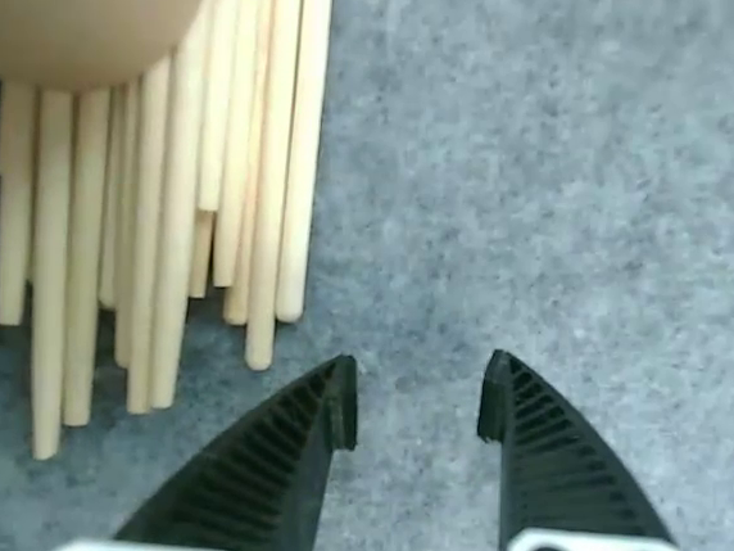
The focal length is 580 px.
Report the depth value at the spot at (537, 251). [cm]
12.7
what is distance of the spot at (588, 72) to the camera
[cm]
12.3
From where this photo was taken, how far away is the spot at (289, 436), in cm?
10.0
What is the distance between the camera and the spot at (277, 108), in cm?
11.7
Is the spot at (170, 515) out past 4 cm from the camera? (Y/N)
Y
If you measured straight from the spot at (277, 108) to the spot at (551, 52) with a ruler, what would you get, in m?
0.060
